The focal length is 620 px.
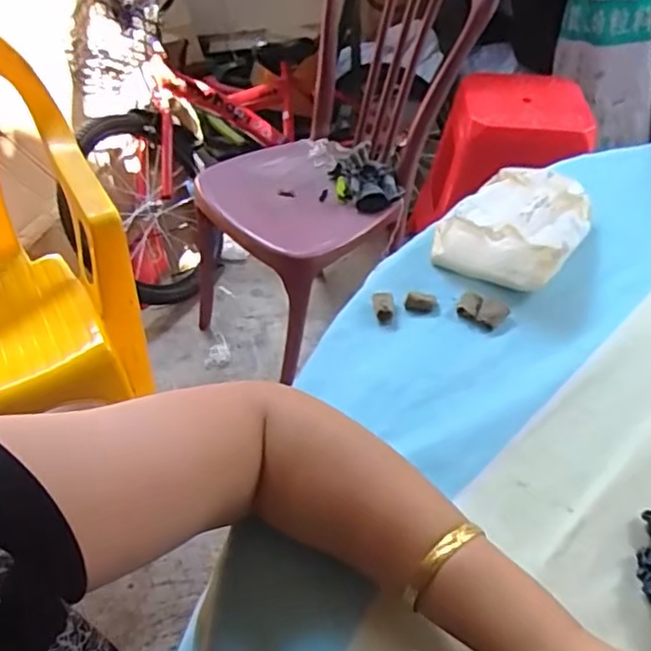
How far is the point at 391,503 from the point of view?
0.311m

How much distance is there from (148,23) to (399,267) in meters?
1.565

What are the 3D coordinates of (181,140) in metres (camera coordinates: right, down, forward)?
(-0.456, -0.580, 1.977)

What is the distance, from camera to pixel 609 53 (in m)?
2.153

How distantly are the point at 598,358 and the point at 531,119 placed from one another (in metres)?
1.194

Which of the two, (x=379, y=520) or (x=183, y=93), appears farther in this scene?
(x=183, y=93)

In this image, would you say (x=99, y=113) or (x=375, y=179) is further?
(x=99, y=113)

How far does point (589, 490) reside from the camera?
399 millimetres

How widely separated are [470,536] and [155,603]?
1.024 metres

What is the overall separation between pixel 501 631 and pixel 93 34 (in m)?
1.879

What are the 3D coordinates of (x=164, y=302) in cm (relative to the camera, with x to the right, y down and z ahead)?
(-45.7, -6.5, 173.6)

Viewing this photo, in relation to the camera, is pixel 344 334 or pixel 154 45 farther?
pixel 154 45

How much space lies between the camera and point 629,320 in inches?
20.27

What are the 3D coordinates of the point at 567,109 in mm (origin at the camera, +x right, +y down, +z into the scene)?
(577, -513, 1577)

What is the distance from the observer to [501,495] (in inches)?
15.65

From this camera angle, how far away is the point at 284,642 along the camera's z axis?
1.097 feet

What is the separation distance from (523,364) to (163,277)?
1482 millimetres

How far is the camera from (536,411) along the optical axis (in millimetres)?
445

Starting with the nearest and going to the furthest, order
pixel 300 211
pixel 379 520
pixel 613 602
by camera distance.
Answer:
pixel 379 520
pixel 613 602
pixel 300 211

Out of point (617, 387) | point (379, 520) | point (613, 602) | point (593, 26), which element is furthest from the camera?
point (593, 26)

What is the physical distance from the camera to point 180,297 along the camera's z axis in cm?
181.4

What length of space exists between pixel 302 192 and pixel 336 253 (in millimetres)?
216

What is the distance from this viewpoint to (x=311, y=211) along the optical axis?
4.581 feet
